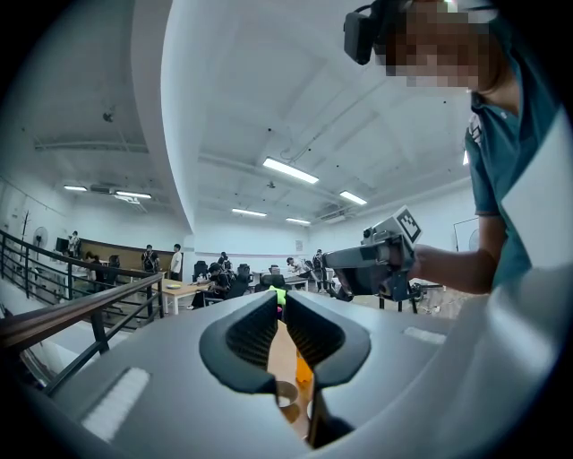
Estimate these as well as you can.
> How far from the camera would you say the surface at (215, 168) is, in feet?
about 11.0 ft
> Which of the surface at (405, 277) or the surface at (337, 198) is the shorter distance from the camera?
the surface at (405, 277)
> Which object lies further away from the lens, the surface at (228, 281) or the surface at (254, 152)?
the surface at (254, 152)
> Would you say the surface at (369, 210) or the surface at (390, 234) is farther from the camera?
the surface at (369, 210)
